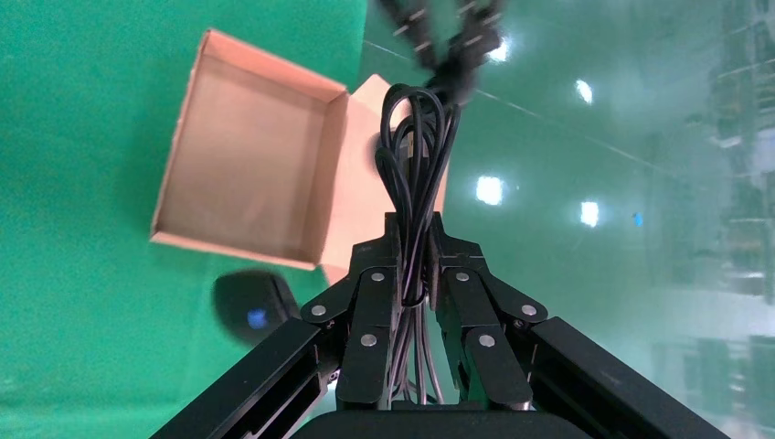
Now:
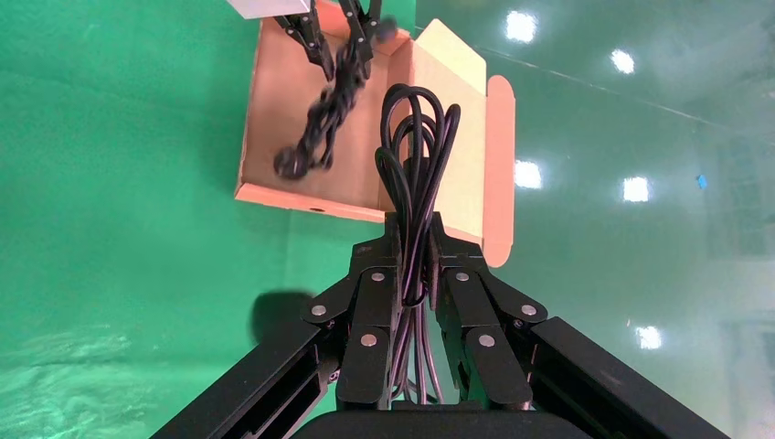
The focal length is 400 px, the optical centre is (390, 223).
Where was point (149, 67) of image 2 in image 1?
[73, 103]
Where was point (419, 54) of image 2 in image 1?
[355, 107]
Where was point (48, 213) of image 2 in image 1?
out of view
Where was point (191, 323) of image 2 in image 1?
[94, 365]
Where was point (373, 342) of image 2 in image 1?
on the gripper
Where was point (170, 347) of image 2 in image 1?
[68, 391]
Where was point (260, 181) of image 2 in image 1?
[177, 225]
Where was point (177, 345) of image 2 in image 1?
[76, 388]
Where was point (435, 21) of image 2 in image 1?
[374, 76]
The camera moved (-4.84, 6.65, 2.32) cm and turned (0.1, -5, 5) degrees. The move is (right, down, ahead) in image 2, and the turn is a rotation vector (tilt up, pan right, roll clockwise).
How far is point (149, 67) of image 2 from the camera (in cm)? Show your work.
Same point in image 1: (73, 103)
Lens distortion: small
Without the rotation = (73, 103) rotated by (-0.1, 5, -5) degrees = (118, 136)
Shift in y = 136 - 67 = 69 px
Pixels from centre = 136 - 223 = -87 px
Depth = (focal length × move down - pixels from centre × move ahead) / shift = (400 × 6.65 - (-87) × 2.32) / 69 = (2660 - (-201.84)) / 69 = 2861.84 / 69 = 41.5 cm
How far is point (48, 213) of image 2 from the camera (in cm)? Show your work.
Same point in image 1: out of view, so can't triangulate
Depth ≈ 35.4 cm
